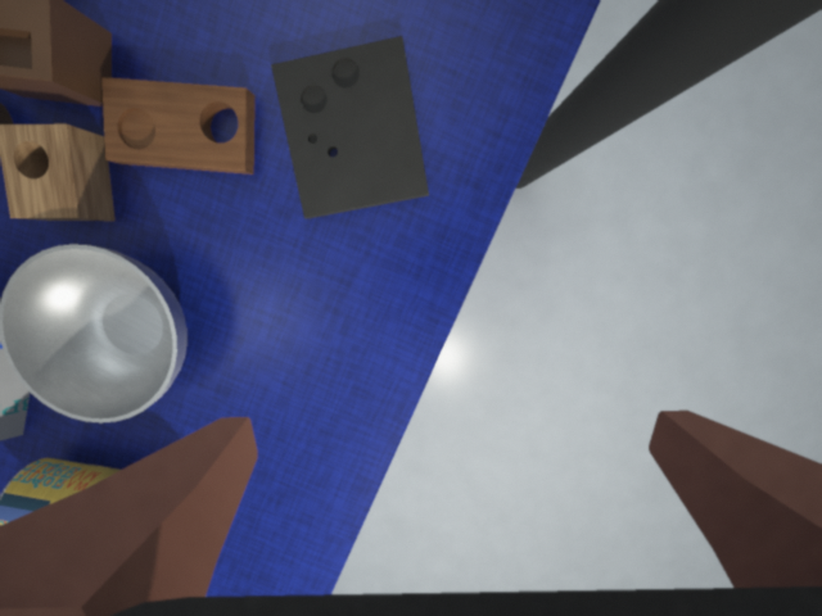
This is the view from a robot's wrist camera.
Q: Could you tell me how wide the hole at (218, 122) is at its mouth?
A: 1.1 inches.
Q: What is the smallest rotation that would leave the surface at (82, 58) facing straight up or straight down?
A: 90 deg.
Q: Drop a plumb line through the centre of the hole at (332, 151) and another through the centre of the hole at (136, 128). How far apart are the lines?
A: 5.5 inches.
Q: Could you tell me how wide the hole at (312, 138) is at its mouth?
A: 0.3 inches.
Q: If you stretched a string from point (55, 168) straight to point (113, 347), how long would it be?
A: 5.4 inches.
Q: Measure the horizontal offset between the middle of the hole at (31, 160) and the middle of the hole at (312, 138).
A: 7.5 inches.
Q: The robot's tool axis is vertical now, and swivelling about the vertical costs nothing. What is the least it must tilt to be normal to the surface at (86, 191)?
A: 90 deg.
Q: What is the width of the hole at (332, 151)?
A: 0.3 inches.
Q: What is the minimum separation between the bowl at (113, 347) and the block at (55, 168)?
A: 0.8 inches.
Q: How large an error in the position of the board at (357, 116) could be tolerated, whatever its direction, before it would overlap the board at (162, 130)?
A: 0.7 inches.
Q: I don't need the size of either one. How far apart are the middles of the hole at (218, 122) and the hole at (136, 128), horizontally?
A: 2.4 inches.
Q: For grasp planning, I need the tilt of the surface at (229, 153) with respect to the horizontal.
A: 0 deg.
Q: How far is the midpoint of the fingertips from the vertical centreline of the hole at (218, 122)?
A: 8.0 inches.
